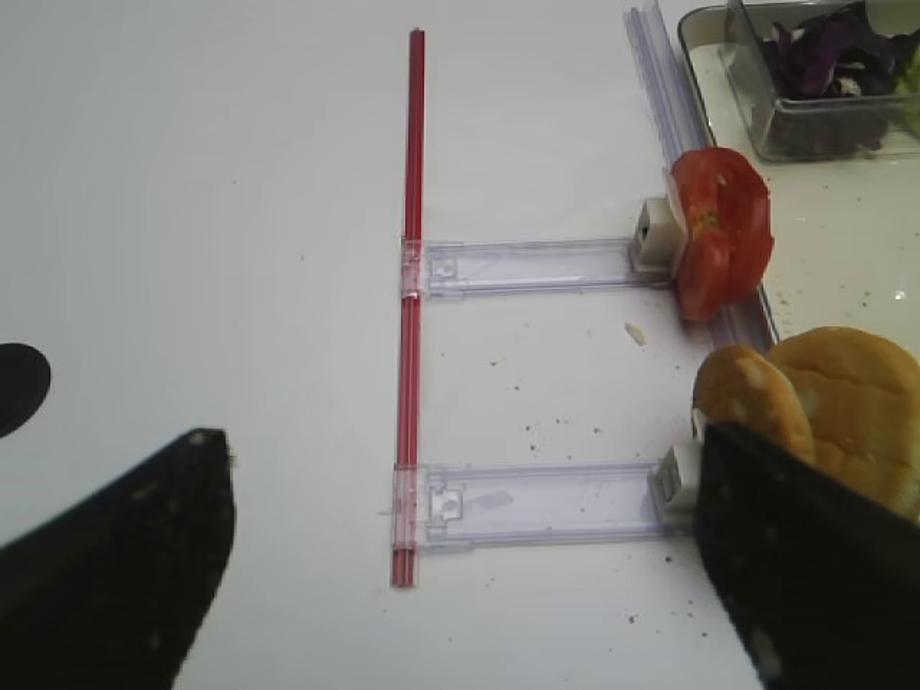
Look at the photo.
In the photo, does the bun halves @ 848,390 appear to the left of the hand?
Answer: no
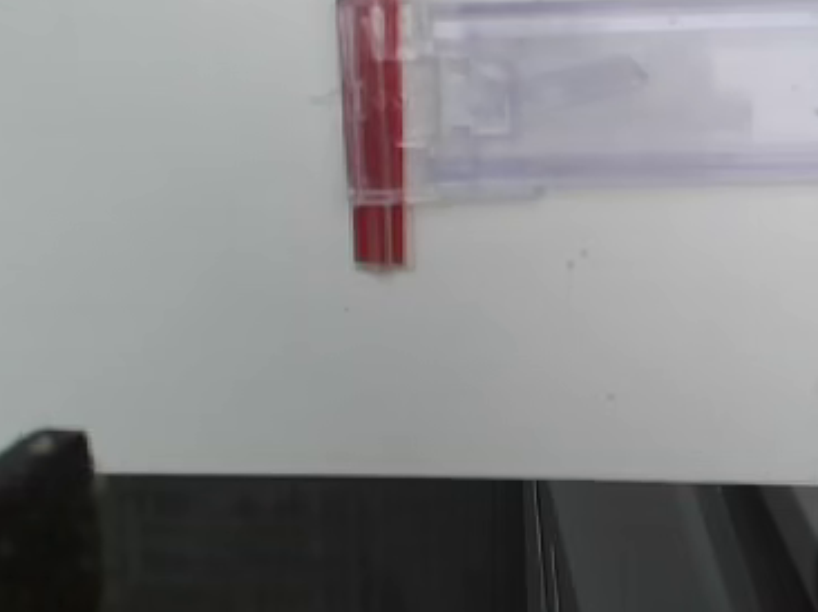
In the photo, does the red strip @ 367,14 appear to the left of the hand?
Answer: yes
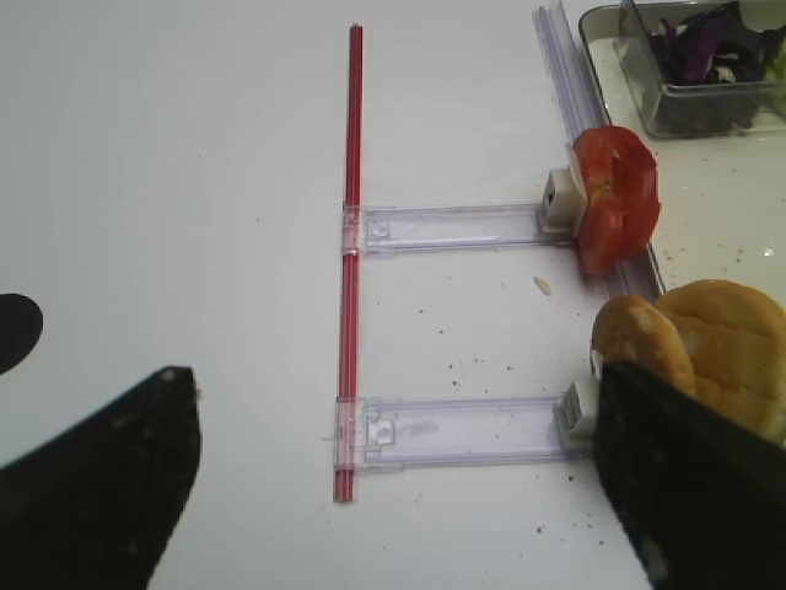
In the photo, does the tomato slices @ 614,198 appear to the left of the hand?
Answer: no
